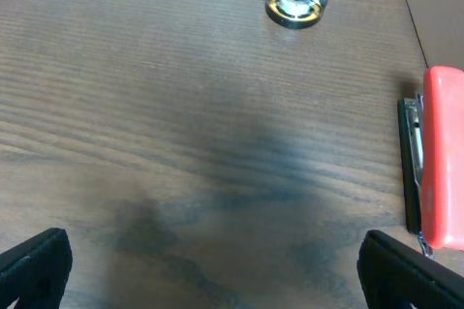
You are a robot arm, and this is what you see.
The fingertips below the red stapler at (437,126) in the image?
yes
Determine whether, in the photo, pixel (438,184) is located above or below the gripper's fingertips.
above
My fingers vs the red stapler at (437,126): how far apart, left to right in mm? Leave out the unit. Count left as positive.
-119
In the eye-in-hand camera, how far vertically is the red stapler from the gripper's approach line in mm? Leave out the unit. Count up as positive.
4
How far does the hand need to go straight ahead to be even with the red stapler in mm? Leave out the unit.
79
